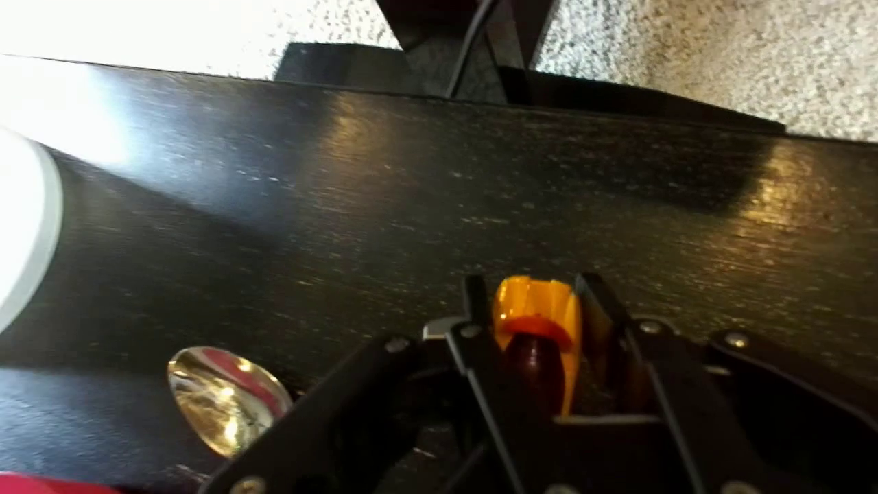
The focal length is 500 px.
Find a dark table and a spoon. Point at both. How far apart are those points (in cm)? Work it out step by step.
Dark table: pixel (384, 206), depth ≈ 25.9 cm
Spoon: pixel (227, 401), depth ≈ 23.0 cm
Offset across the image ≈ 11.5 cm
Depth offset = 25.9 - 23.0 = 2.9 cm
Straight-line distance = √(offset across the image² + depth offset²) = √(11.5² + 2.9²) = 11.9 cm
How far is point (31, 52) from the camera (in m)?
1.11
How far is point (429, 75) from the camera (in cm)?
54.3
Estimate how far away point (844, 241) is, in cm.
19.6
